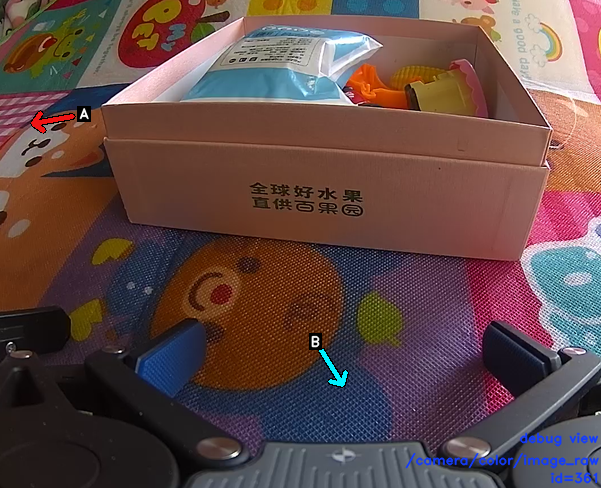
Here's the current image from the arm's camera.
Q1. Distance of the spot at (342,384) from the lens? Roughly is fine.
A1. ~14 cm.

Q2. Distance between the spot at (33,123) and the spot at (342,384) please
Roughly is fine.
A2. ~40 cm.

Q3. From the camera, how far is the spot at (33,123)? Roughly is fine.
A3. ~36 cm.

